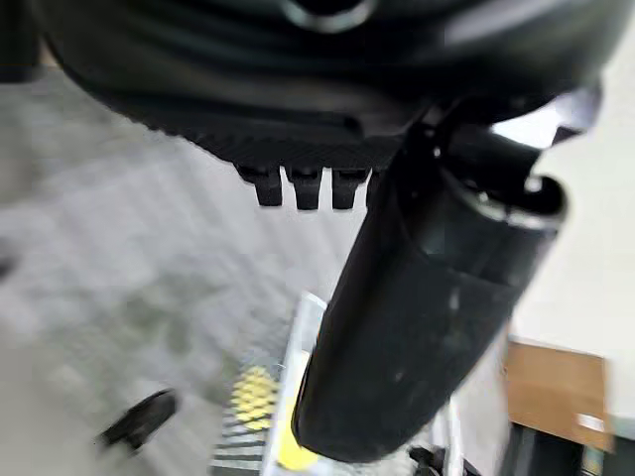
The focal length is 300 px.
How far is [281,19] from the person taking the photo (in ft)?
0.13

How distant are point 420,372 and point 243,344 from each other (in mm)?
829

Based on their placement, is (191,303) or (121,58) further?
(191,303)

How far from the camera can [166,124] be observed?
0.181ft

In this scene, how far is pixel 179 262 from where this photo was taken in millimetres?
704

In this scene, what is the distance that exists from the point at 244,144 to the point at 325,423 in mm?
81

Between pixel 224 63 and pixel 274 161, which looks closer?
pixel 224 63

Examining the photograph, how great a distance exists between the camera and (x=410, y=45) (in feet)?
0.13

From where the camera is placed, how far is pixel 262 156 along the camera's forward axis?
69 mm

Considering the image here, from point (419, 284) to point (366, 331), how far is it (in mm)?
18

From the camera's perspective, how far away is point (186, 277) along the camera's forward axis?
0.72 metres

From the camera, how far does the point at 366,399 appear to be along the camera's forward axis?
0.08m

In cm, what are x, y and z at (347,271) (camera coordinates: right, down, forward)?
(0.3, 0.5, 7.1)

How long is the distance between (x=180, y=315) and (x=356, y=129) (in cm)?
76.5

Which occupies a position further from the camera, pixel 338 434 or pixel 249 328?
pixel 249 328

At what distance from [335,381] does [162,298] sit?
71.5 centimetres

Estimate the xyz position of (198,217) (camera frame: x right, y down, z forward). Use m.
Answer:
(-0.332, -0.083, 0.740)

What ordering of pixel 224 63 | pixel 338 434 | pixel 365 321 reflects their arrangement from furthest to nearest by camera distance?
pixel 338 434, pixel 365 321, pixel 224 63

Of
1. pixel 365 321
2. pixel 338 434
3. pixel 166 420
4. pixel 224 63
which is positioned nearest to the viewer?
pixel 224 63

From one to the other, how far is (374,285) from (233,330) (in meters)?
0.81

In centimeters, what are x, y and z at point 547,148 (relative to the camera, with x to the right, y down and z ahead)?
(3.6, -1.8, 5.1)

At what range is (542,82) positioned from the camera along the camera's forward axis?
45 millimetres

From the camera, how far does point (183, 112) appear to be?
0.05 m
